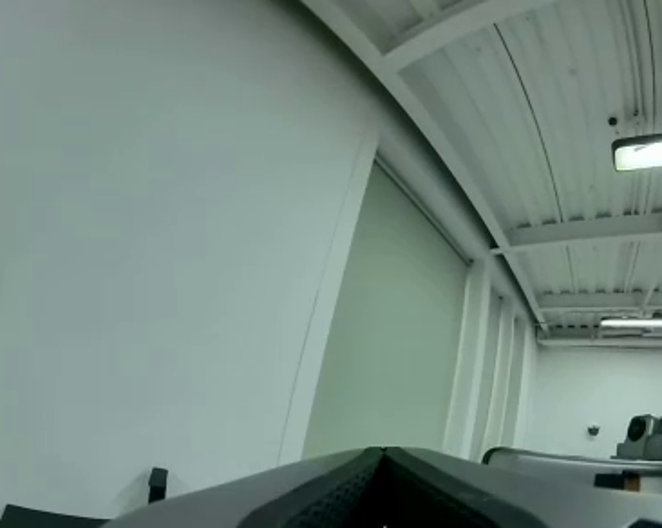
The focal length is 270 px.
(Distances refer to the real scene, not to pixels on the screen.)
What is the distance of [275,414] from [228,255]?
54.2 centimetres

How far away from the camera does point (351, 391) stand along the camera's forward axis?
50.69 inches

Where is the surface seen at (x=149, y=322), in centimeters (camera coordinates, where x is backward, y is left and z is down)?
(-67.7, 49.2, 13.8)

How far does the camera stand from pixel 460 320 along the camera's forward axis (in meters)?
2.190

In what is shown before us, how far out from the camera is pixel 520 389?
2.786 metres

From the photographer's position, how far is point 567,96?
116.3cm

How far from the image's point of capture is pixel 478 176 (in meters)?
1.954

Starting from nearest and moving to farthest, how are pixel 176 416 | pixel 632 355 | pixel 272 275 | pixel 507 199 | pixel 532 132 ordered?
pixel 176 416, pixel 272 275, pixel 532 132, pixel 507 199, pixel 632 355

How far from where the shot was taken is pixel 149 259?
0.709 m

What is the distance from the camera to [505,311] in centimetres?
281.7

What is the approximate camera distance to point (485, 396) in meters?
2.323

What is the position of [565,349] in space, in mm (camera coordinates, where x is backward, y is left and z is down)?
(-3483, -4017, 1351)

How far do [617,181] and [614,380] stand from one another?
373.3 centimetres

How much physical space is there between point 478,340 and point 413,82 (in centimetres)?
199.6

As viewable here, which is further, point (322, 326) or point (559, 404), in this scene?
point (559, 404)

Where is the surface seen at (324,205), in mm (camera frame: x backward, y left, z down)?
(-1139, 28, -242)

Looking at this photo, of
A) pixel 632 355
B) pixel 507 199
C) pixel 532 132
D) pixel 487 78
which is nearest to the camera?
pixel 487 78

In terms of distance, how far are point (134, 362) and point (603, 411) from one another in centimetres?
556.3

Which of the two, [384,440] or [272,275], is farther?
[384,440]

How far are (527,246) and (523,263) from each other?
24.30 inches

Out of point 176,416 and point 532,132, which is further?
point 532,132

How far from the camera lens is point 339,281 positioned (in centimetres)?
111.4

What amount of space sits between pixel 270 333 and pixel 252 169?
0.567 m
